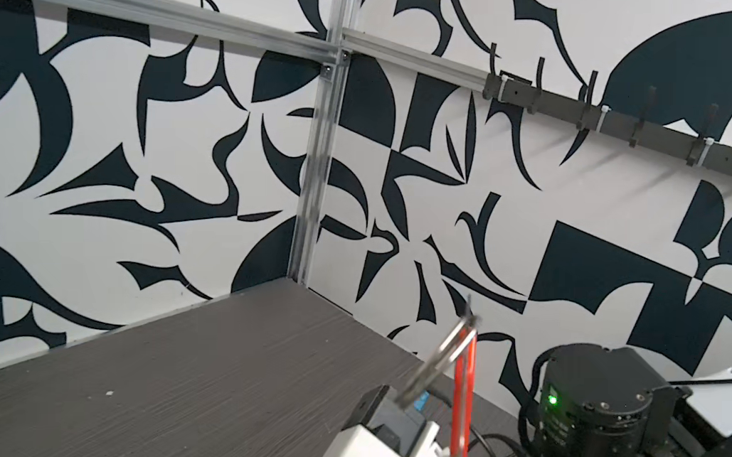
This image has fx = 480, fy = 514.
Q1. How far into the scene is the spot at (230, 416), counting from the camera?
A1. 622 millimeters

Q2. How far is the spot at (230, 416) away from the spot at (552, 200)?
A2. 538 millimeters

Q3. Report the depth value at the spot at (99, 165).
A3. 689 millimeters

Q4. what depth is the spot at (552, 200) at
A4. 714 millimeters

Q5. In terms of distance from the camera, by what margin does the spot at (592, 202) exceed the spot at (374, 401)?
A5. 445 millimeters

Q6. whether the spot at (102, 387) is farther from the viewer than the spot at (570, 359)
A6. yes

